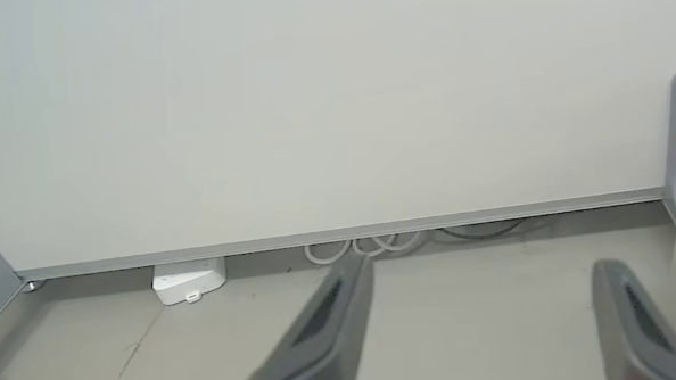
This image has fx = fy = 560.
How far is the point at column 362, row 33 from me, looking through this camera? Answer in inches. 24.0
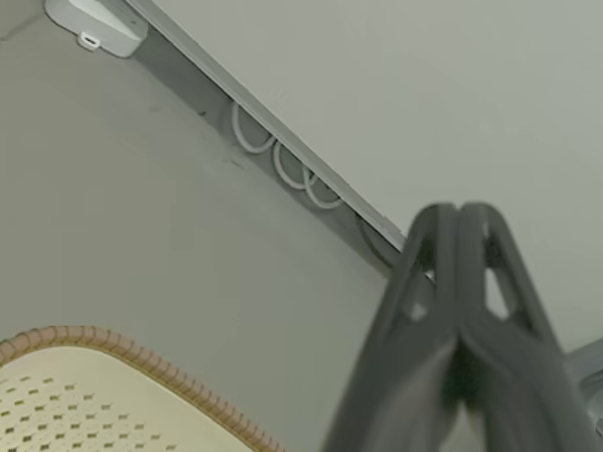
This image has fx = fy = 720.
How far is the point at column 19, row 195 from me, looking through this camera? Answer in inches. 25.3
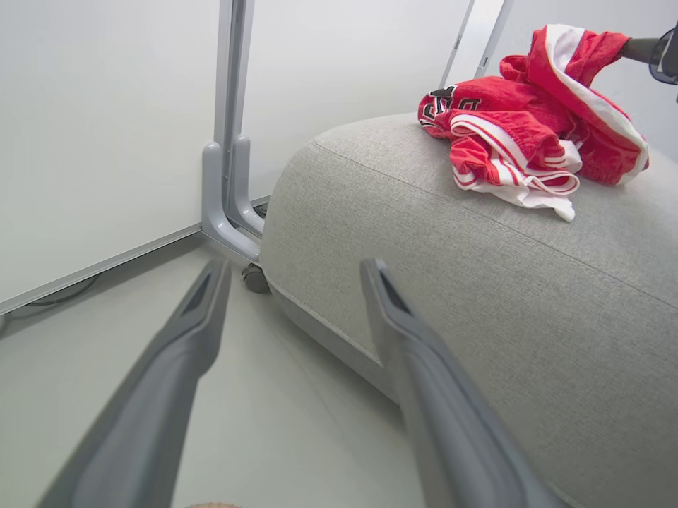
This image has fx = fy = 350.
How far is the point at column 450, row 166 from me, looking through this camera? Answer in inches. 15.1
